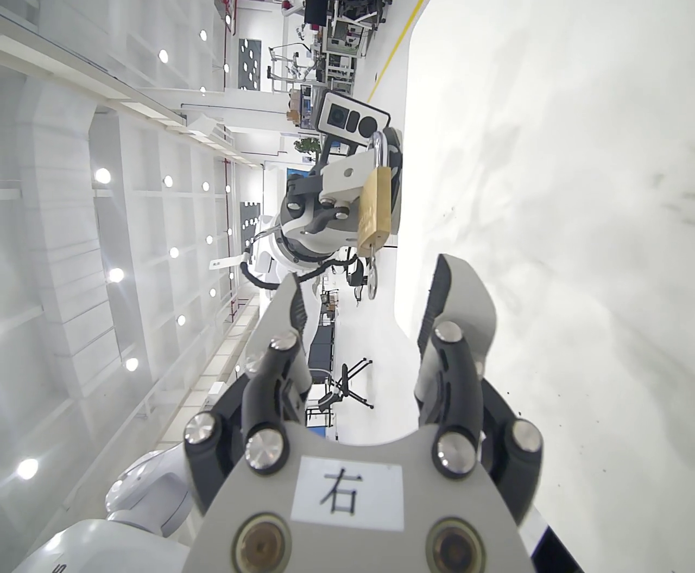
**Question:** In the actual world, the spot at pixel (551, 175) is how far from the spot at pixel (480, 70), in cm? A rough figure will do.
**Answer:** approx. 17 centimetres

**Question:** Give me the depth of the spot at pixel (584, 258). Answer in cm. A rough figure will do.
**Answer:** approx. 17 centimetres

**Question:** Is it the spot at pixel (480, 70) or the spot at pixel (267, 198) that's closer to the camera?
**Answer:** the spot at pixel (480, 70)

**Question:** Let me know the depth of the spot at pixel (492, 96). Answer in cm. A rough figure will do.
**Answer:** approx. 26 centimetres

